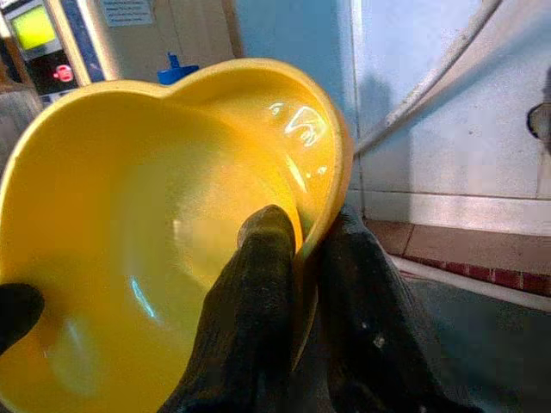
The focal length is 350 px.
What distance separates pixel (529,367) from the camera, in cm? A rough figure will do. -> 29 cm
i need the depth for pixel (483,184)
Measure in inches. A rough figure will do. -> 13 in
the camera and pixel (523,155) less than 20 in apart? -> Yes
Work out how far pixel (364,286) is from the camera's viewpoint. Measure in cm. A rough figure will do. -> 6 cm
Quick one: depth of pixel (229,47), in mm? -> 370 mm
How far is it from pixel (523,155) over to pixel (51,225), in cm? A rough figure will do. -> 36 cm
